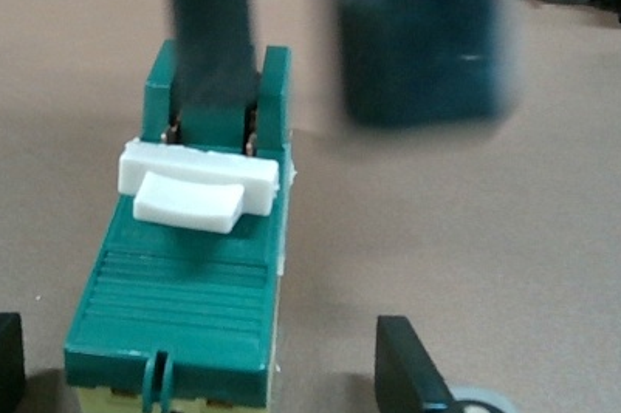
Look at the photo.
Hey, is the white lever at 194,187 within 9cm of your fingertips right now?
Yep.
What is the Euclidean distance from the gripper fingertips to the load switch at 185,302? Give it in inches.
1.5in.
